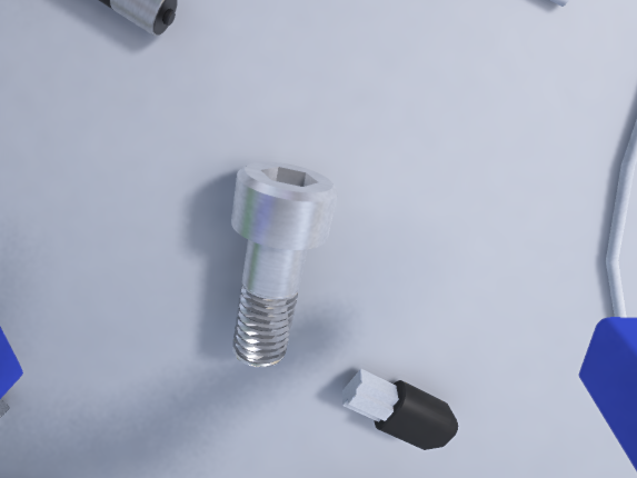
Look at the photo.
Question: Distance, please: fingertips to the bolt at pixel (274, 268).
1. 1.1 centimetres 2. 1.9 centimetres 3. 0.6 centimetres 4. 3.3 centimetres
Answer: 4.

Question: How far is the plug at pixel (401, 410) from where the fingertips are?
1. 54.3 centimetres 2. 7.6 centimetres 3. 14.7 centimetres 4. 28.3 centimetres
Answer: 2.

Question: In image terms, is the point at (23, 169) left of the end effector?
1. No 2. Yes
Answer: 2.

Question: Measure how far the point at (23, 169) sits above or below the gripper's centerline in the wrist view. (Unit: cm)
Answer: Up by 1.6 centimetres.

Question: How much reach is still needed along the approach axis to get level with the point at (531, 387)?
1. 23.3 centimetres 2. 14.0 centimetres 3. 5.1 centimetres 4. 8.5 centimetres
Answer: 3.

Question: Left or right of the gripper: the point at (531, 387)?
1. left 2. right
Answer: 2.

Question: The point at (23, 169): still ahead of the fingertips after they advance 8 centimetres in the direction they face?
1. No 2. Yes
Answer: 1.

